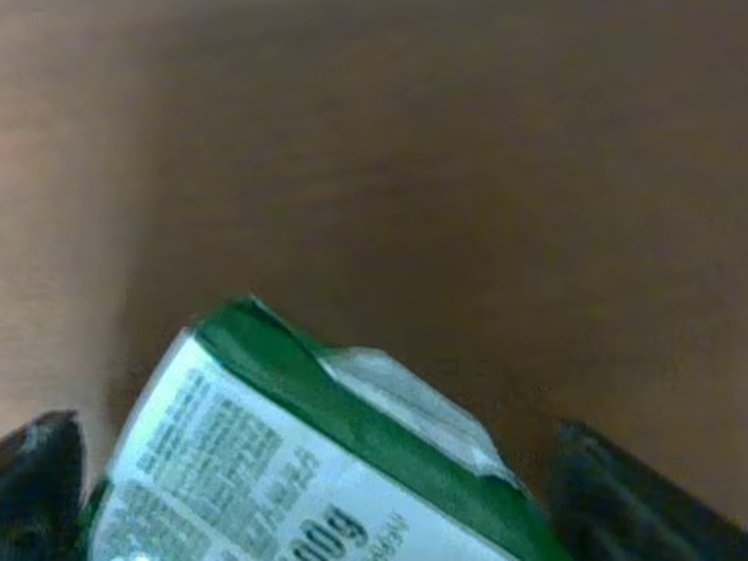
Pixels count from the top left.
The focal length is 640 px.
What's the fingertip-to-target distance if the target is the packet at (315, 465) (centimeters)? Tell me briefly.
Measured from the fingertips, the packet at (315, 465) is 2.4 cm away.
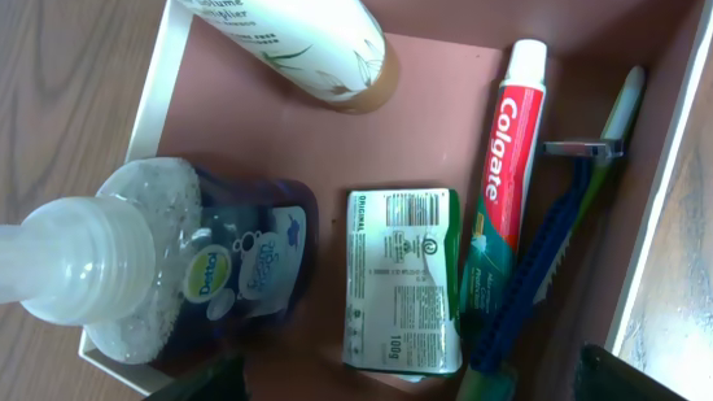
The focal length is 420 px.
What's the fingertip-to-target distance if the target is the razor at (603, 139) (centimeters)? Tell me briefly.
Measured from the fingertips, the razor at (603, 139) is 15.2 cm away.
